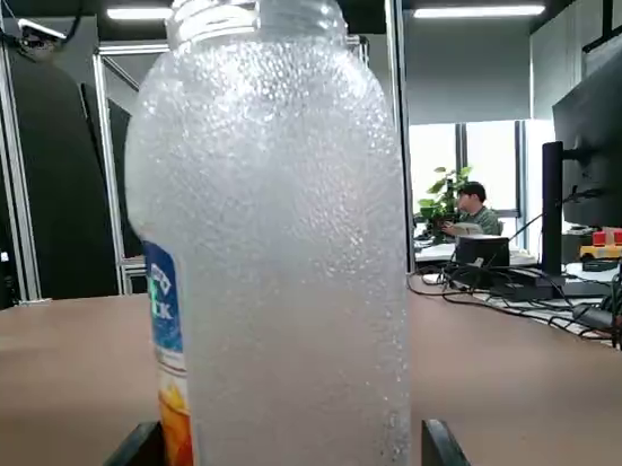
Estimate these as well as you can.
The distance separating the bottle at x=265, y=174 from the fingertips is ninety-three millimetres.
